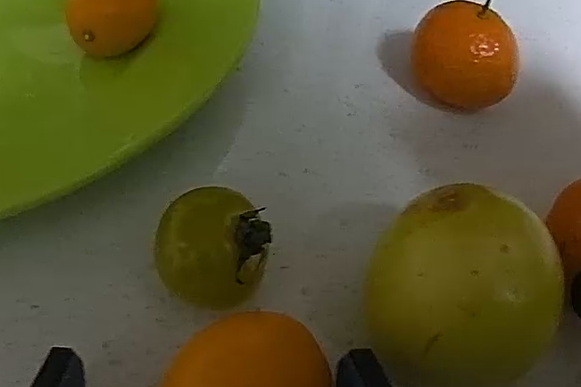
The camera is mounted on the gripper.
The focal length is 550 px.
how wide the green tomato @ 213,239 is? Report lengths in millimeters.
Something like 27mm.

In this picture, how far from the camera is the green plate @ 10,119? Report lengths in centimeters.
That's 16.9cm.

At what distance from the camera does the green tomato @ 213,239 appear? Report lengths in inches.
Estimated at 4.9in.

